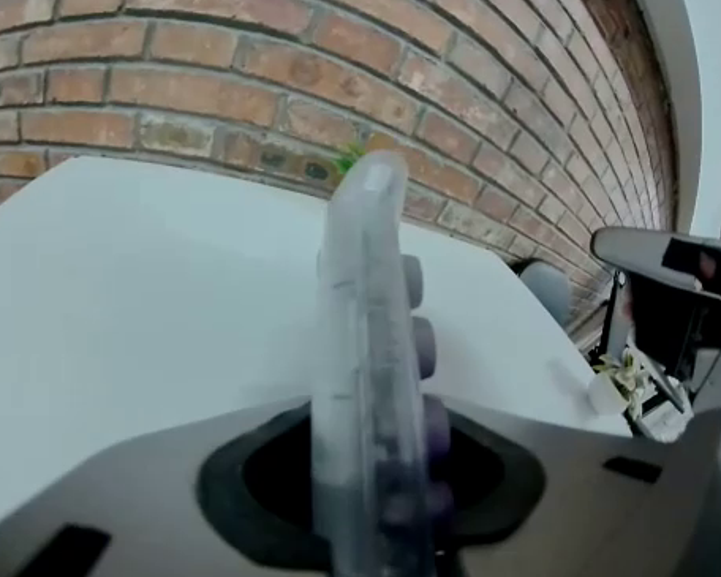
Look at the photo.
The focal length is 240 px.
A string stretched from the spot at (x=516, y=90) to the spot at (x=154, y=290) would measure 51.9 cm.
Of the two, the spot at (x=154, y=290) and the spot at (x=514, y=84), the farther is the spot at (x=514, y=84).
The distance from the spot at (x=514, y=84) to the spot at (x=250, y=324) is 47.6 cm.
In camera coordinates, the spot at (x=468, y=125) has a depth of 30.0 cm.
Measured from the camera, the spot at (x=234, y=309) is 16.6 cm away.
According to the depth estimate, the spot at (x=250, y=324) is 16.3 cm from the camera.
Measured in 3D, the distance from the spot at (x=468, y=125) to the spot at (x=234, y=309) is 39.3 cm.
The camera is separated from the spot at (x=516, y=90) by 26.5 cm.
